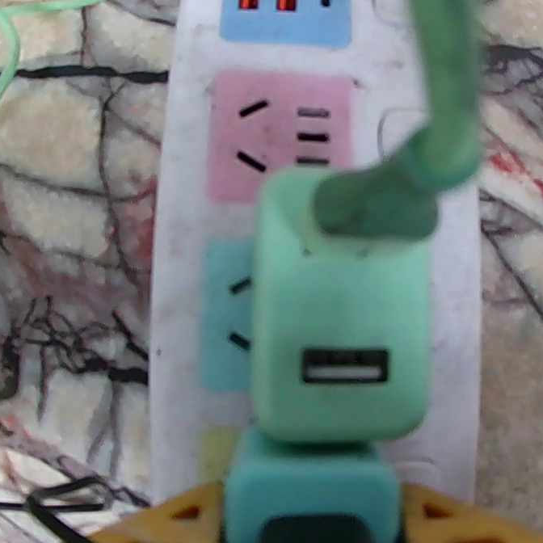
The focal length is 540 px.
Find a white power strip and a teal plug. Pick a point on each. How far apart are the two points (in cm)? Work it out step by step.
White power strip: at (294, 50), depth: about 12.9 cm
Teal plug: at (341, 309), depth: about 7.4 cm
Difference across the image: about 5.8 cm
Depth difference = 12.9 - 7.4 = 5.5 cm
Total distance = sqrt(difference across the image^2 + depth difference^2) = sqrt(5.8^2 + 5.5^2) = 8.0 cm
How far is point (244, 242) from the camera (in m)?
0.120
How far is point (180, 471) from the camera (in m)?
0.111
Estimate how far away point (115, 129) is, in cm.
15.2
